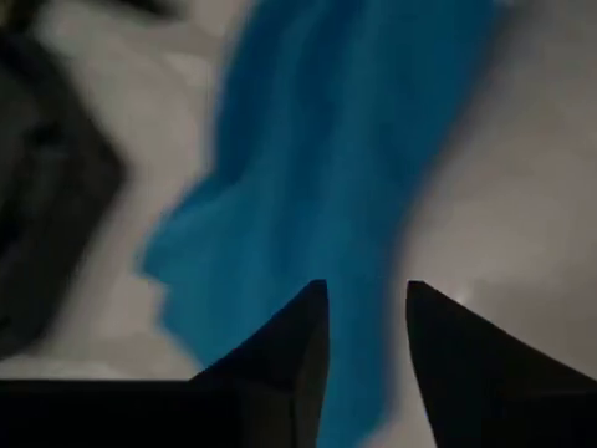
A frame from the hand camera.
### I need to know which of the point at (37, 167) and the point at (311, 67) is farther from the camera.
The point at (37, 167)

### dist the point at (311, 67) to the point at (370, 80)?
3.9 cm

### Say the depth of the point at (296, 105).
22.9 cm

